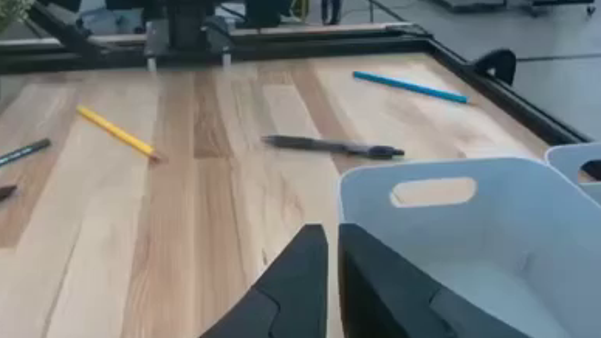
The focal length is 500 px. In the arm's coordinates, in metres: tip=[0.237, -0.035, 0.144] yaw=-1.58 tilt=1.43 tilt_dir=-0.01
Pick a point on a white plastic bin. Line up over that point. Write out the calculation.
White plastic bin: at (525, 247)
Going straight down, the gripper lands: below the picture
Gap right in the picture ≈ 0.155 m
Gap up in the picture ≈ 0.175 m
Picture right, in the arm's axes = (cos(yaw), sin(yaw)) = (cos(-1.58), sin(-1.58)) = (-0.009, -1.000)
Picture up, in the arm's axes = (-sin(yaw), cos(yaw)) = (1.000, -0.009)
Move = gap right * picture right + gap up * picture up = 0.155 * (-0.009, -1.000) + 0.175 * (1.000, -0.009) = (0.174, -0.157) m
Target = tip + move = (0.237, -0.035) + (0.174, -0.157) = (0.411, -0.192) m
Length of the move = sqrt(0.174^2 + (-0.157)^2) = 0.234 m
Lined up already (within 0.02 m)? 0.234 >= 0.02, so no
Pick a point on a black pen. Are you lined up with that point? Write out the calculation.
Black pen: at (378, 152)
Going straight down, the gripper lands: below the picture
Gap right in the picture ≈ 0.088 m
Gap up in the picture ≈ 0.344 m
Picture right, in the arm's axes = (cos(yaw), sin(yaw)) = (cos(-1.58), sin(-1.58)) = (-0.009, -1.000)
Picture up, in the arm's axes = (-sin(yaw), cos(yaw)) = (1.000, -0.009)
Move = gap right * picture right + gap up * picture up = 0.088 * (-0.009, -1.000) + 0.344 * (1.000, -0.009) = (0.343, -0.091) m
Target = tip + move = (0.237, -0.035) + (0.343, -0.091) = (0.580, -0.126) m
Length of the move = sqrt(0.343^2 + (-0.091)^2) = 0.355 m
Lined up (within 0.02 m)? 0.355 >= 0.02, so no
